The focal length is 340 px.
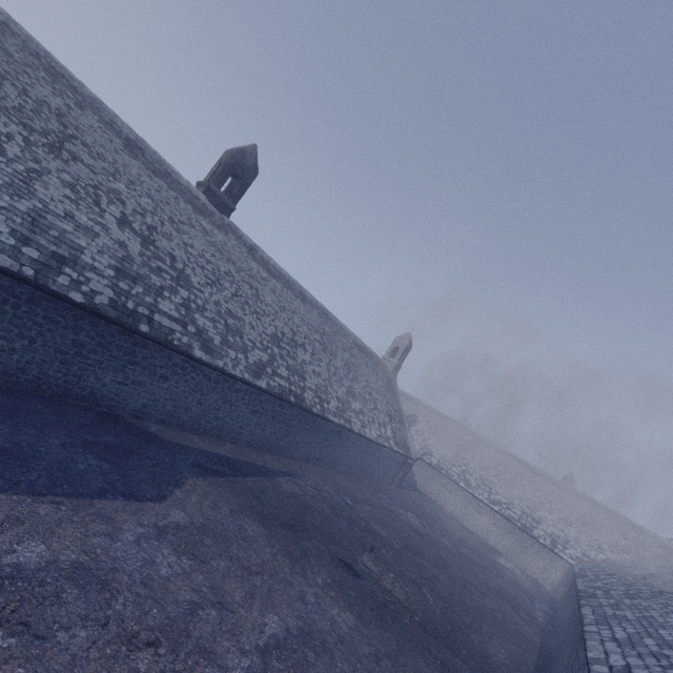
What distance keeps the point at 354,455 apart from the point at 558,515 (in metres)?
23.7

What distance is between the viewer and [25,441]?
301 inches

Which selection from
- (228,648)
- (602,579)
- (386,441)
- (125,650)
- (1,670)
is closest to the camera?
(1,670)

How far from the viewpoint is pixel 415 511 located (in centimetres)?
2533

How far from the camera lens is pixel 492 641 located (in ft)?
41.2

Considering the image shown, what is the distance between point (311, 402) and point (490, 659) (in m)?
12.1

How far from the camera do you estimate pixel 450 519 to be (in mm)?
30828

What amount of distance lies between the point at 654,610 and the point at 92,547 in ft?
54.4

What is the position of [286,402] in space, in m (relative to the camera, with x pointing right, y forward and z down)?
(-2.45, 16.50, 3.22)

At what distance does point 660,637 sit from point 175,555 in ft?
39.3

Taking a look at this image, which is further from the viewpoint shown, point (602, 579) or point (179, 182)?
point (602, 579)

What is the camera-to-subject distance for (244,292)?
17.1m

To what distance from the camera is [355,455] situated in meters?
23.3

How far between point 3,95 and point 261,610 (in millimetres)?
15505

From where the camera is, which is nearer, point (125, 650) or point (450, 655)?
point (125, 650)

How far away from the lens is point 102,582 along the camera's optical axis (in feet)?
18.6

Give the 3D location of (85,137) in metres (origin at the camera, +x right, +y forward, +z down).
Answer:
(-8.93, 11.98, -7.10)

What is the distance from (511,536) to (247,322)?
3172 cm

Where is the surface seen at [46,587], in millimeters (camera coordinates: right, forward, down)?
(-4379, 5086, 3791)

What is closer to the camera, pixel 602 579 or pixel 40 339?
pixel 40 339

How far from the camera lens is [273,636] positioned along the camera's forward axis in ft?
22.2

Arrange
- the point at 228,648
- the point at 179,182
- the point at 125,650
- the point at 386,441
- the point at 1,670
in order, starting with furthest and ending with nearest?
the point at 386,441, the point at 179,182, the point at 228,648, the point at 125,650, the point at 1,670

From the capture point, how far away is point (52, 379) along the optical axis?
979 centimetres
